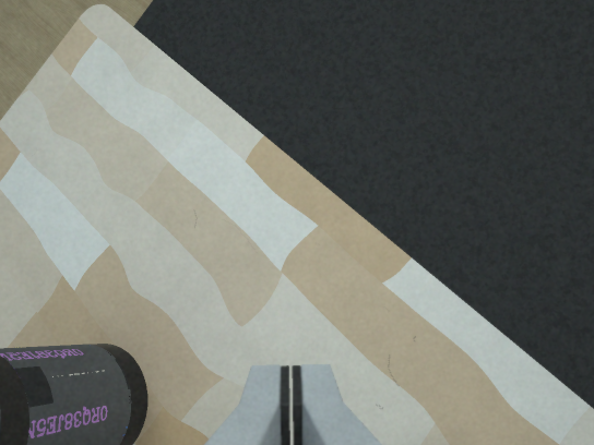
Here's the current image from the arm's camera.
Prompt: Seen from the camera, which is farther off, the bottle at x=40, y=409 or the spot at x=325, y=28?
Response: spot at x=325, y=28

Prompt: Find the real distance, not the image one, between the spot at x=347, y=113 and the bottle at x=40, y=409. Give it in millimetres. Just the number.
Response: 206

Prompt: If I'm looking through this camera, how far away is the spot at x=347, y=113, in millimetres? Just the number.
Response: 288

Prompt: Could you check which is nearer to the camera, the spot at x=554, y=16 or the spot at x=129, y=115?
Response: spot at x=554, y=16

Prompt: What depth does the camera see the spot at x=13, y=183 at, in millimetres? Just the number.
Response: 362

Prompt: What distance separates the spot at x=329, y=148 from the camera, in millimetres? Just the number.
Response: 288

